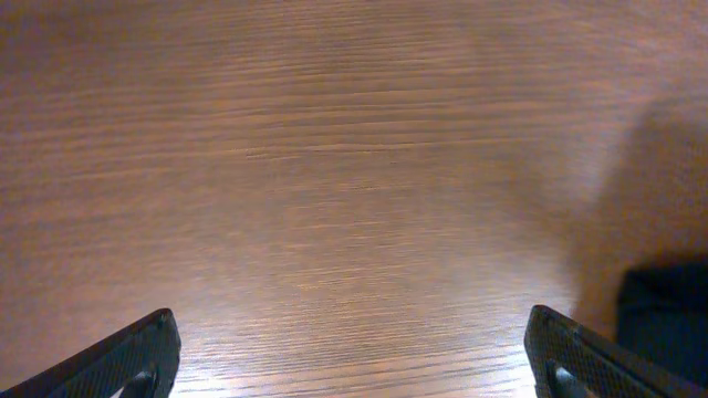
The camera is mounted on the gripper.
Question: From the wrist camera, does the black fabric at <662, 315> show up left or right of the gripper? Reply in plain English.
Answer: Measured against the claw, the black fabric at <662, 315> lies right.

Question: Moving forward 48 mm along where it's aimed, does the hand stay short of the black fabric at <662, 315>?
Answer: yep

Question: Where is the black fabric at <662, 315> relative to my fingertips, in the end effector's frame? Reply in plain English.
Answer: In the gripper's own frame, the offset from the fingertips to the black fabric at <662, 315> is 204 mm right, 100 mm down and 107 mm forward.

